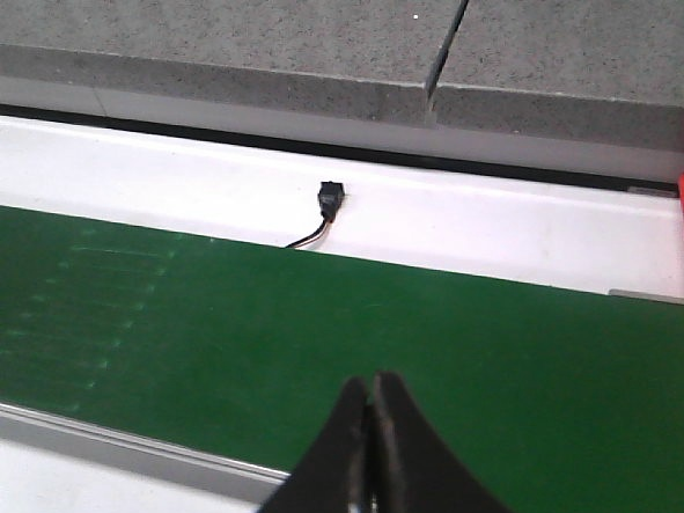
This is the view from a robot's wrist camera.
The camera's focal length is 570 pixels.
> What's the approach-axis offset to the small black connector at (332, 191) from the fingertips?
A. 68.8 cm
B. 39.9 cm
B
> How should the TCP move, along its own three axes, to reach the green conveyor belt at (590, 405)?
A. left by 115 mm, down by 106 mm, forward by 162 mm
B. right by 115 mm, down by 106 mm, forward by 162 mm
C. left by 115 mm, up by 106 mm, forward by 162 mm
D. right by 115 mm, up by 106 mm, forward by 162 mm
B
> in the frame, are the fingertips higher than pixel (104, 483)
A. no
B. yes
B
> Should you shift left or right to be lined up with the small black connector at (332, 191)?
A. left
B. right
A
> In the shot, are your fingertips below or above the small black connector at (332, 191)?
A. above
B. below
B
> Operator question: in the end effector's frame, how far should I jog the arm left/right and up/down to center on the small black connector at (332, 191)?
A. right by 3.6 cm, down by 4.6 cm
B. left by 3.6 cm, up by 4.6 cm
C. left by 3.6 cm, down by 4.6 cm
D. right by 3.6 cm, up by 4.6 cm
C
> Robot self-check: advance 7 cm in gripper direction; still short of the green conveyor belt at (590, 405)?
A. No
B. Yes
B
